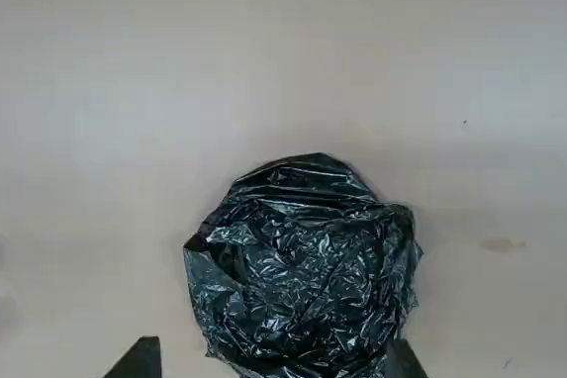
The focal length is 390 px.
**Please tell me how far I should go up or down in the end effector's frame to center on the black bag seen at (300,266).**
69 mm down

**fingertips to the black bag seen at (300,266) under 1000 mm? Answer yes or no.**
yes

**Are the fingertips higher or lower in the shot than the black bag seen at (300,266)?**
lower

